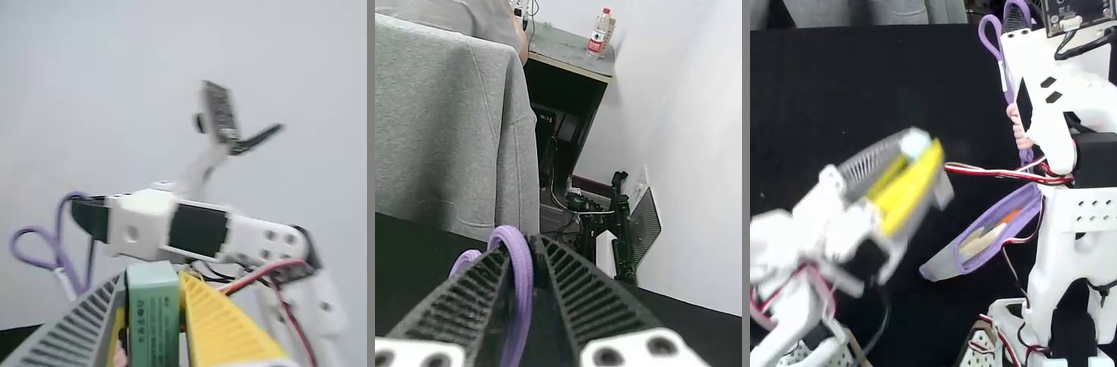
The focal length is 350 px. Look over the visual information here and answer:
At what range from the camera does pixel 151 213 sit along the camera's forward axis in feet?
0.736

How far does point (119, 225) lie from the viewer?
0.790ft

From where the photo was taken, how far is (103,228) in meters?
0.247

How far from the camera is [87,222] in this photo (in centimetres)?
25.7
